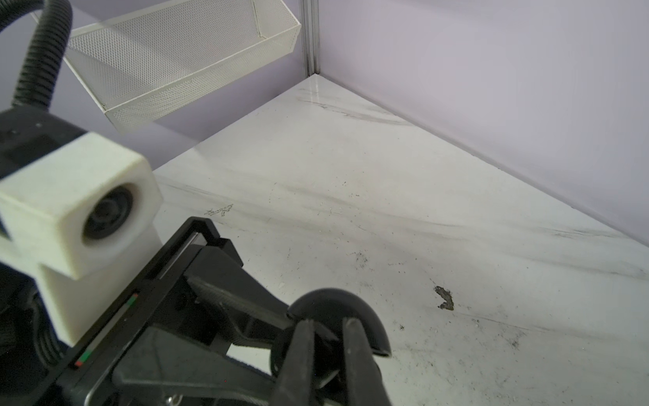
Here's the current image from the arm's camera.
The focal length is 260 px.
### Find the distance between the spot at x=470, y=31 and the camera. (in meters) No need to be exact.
0.42m

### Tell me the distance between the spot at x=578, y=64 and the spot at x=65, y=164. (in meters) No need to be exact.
0.54m

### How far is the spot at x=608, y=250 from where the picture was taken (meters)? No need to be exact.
0.40m

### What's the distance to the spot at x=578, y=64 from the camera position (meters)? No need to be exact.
0.35m

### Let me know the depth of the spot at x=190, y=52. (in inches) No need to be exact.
18in

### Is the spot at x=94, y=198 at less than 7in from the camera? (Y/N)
Y

